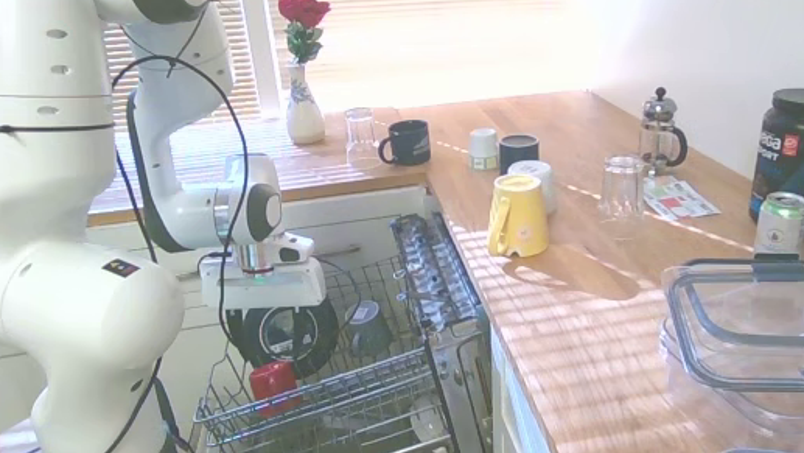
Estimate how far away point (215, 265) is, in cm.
100.4
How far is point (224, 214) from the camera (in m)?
0.866
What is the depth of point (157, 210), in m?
0.860
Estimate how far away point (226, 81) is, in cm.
76.2
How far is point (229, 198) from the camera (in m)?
0.871
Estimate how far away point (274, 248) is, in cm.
97.7
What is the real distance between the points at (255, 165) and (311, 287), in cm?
21.8
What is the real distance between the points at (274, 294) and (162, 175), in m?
0.278
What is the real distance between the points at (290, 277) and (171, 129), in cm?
32.7
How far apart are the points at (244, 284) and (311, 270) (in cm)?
11.6
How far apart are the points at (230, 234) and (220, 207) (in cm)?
4.1
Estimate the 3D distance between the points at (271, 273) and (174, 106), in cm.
35.0
